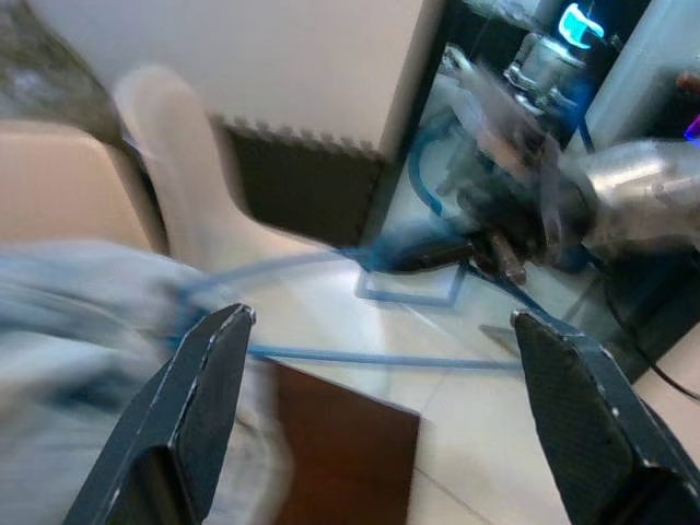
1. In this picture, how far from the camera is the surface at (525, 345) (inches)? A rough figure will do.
Roughly 4 inches
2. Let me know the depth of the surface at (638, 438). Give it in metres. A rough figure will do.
Roughly 0.07 metres
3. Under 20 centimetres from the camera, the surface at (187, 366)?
Yes
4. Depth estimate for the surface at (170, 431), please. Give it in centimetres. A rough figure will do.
Roughly 7 centimetres
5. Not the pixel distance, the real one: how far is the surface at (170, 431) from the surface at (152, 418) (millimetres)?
Roughly 5 millimetres
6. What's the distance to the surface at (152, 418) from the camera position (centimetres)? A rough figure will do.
Roughly 7 centimetres
